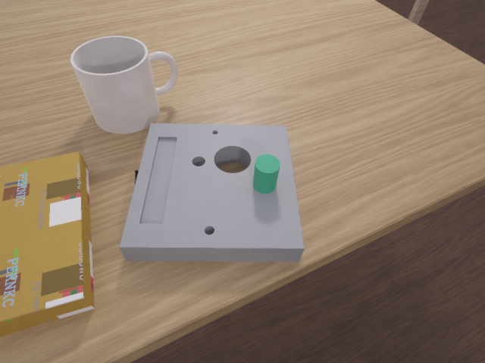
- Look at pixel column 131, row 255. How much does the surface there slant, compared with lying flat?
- 90°
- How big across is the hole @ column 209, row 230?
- 10 millimetres
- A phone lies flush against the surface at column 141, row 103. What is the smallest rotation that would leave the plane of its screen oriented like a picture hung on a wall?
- 0°
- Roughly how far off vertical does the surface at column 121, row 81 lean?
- 0°
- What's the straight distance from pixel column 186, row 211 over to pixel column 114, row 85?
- 179 millimetres
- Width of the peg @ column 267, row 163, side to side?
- 25 millimetres
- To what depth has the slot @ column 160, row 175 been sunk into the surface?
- 4 millimetres
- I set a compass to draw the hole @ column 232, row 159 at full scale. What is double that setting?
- 43 millimetres
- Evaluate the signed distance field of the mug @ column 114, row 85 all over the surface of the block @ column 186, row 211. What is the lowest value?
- 28 millimetres
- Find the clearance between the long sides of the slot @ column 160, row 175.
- 22 millimetres
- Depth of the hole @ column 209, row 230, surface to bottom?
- 12 millimetres
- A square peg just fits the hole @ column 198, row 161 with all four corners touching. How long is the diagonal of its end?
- 15 millimetres
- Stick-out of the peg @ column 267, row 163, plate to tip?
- 34 millimetres
